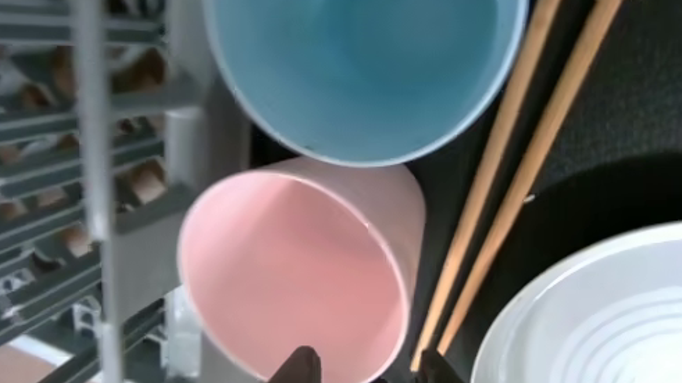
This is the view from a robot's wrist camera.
So how far away from us is the surface at (381, 57) in this picture? Answer: Approx. 18 centimetres.
closest to cam between the surface at (429, 178) and the surface at (627, 60)? Answer: The surface at (627, 60).
distance camera the surface at (439, 267) Answer: Approx. 21 centimetres.
Please give distance of the surface at (439, 267) from the surface at (381, 57). Answer: Approx. 10 centimetres.
which one is more distant the surface at (472, 281) or the surface at (572, 124) Answer: The surface at (472, 281).
What's the distance from my viewpoint to the surface at (11, 179)? Answer: Approx. 17 centimetres.
Estimate how far the surface at (472, 281) lies from the surface at (429, 178) in the physical scene. Answer: Approx. 5 centimetres.
